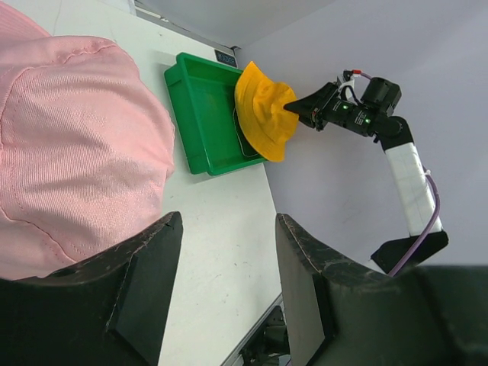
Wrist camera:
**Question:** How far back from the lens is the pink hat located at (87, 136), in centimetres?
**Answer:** 17.0 cm.

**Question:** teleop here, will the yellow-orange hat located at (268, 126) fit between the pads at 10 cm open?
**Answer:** No.

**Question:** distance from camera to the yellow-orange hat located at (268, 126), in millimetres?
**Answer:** 757 mm.

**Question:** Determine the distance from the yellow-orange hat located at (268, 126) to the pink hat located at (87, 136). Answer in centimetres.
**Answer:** 62.2 cm.

